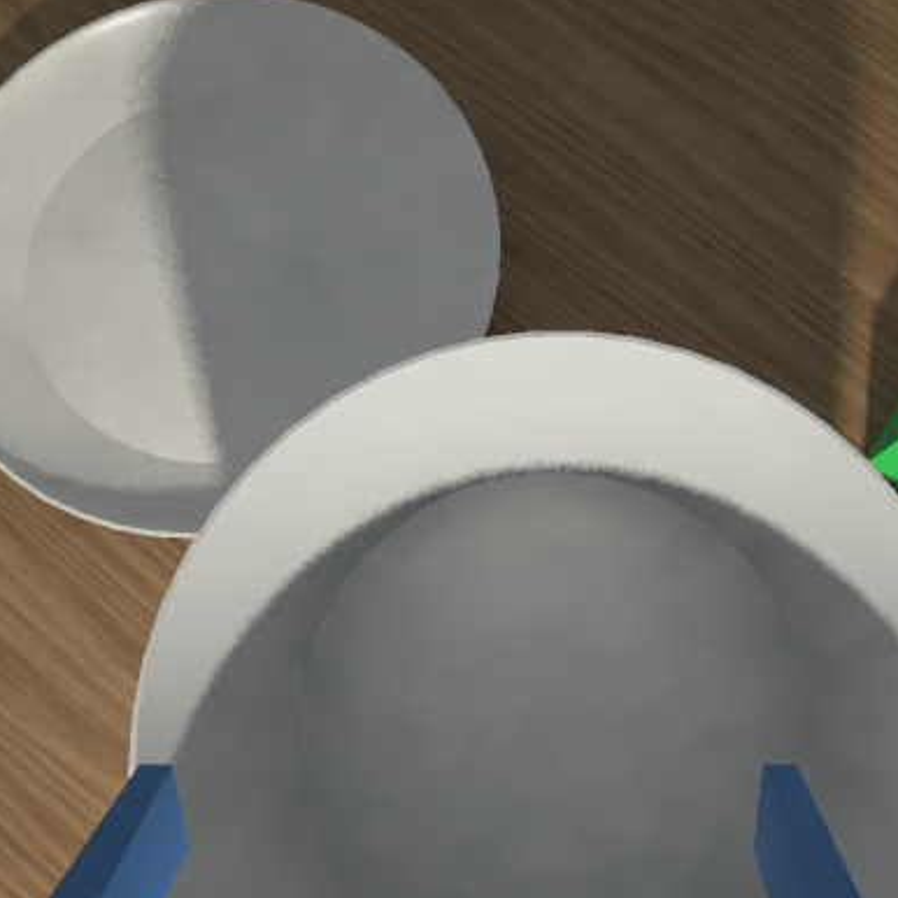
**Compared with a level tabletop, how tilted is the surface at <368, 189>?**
0°

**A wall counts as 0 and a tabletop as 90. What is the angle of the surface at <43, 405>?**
69°

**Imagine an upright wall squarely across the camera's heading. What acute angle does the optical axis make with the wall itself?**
16°

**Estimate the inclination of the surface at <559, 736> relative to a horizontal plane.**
0°

